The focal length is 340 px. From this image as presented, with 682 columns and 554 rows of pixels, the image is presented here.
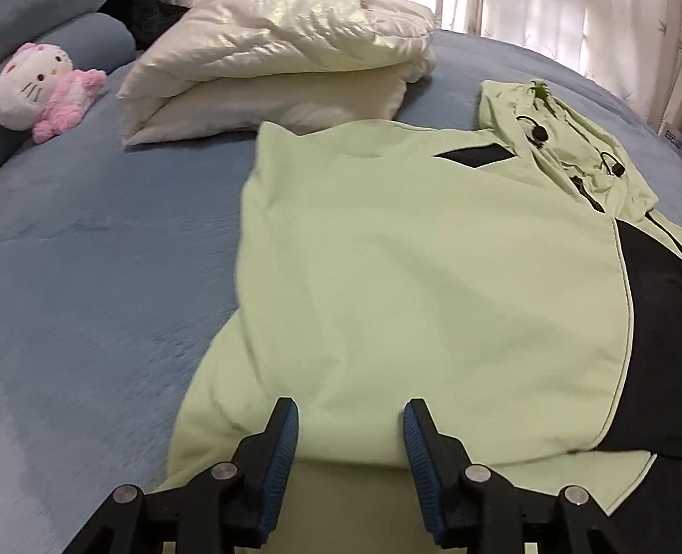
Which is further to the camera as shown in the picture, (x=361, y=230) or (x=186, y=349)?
(x=361, y=230)

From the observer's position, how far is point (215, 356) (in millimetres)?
124

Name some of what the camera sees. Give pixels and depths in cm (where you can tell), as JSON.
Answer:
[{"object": "folded cream puffer coat", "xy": [282, 61], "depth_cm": 21.8}, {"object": "pale green hooded jacket", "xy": [403, 281], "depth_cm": 15.5}, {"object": "blue bed", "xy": [45, 281]}]

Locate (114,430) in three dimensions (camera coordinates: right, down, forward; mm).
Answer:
(-97, 61, 109)

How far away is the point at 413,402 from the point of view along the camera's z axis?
0.106 m

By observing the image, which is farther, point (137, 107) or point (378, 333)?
point (137, 107)

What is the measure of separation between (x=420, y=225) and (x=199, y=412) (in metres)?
0.145

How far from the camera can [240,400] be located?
0.111 meters

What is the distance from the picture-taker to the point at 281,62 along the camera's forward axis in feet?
0.718

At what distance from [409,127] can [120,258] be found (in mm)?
238

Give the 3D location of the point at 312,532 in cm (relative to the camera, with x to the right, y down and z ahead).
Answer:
(-1.0, 8.2, 8.6)

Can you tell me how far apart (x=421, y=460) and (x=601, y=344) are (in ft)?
0.379

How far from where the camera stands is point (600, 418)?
10.4cm

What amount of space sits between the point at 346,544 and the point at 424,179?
207mm

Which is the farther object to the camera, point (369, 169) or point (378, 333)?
point (369, 169)

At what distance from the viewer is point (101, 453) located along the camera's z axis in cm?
10.1

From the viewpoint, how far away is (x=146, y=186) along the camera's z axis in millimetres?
233

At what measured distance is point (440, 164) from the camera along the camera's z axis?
0.227 meters
